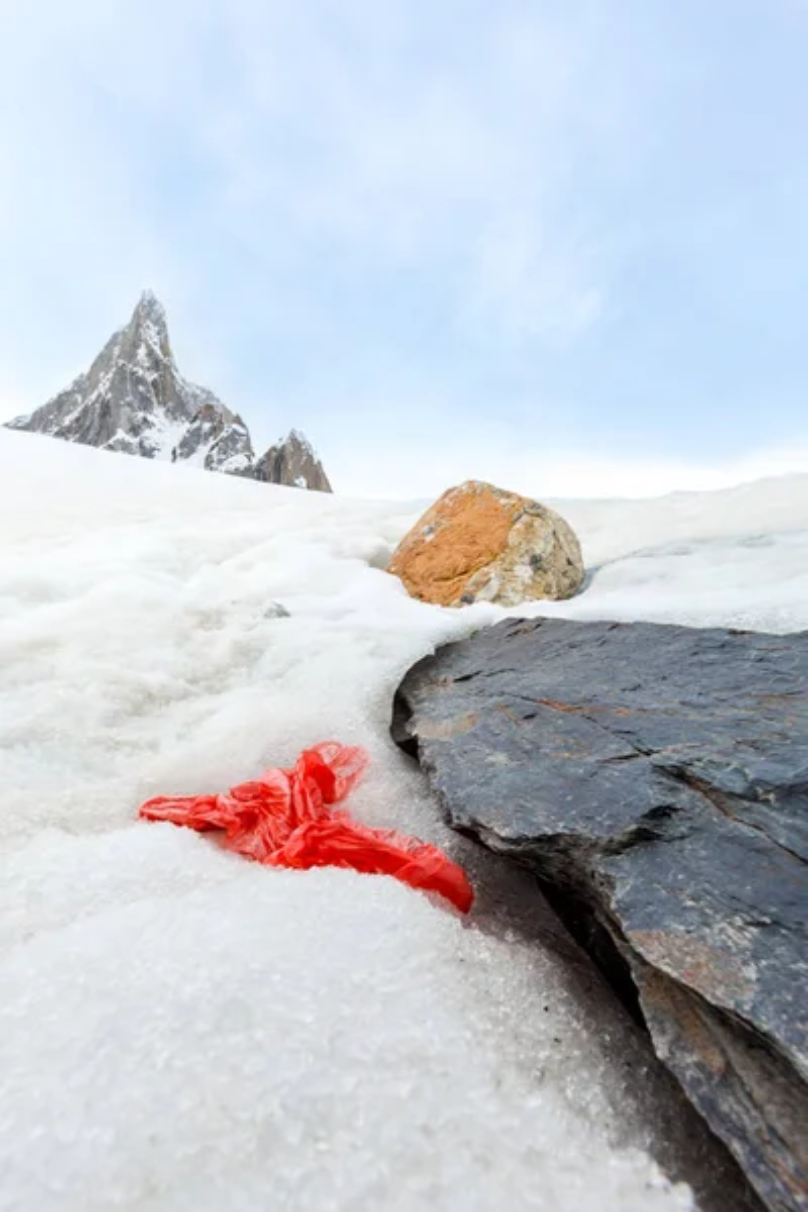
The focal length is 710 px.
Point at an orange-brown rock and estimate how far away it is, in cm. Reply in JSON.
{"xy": [489, 550], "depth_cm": 120.7}
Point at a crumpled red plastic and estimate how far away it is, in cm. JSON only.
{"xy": [314, 823], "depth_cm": 58.8}
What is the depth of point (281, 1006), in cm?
41.5
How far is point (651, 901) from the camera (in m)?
0.45
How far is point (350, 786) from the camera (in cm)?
67.0
